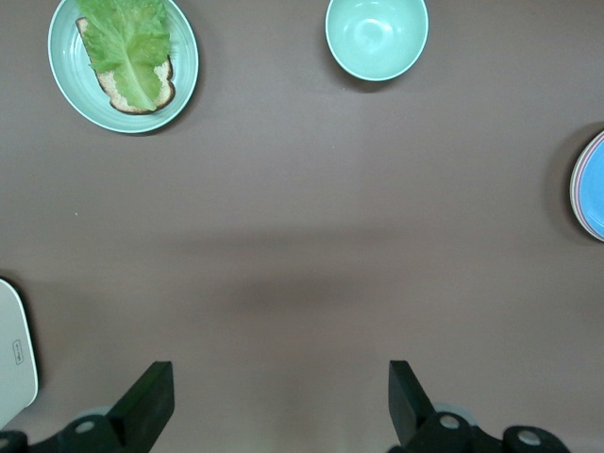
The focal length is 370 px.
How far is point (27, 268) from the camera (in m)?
0.57
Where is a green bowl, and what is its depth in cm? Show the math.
Location: (376, 37)
Edges: (327, 40), (426, 40)
Span in pixels = 426 − 327 = 99 px
True span ≈ 13.1 cm
Distance = focal length × true span ÷ span in pixels = 370 × 13.1 ÷ 99 = 49.0 cm
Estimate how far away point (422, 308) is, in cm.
60.7
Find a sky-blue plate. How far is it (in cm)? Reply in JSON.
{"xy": [70, 63], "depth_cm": 50.7}
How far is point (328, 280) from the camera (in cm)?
59.1
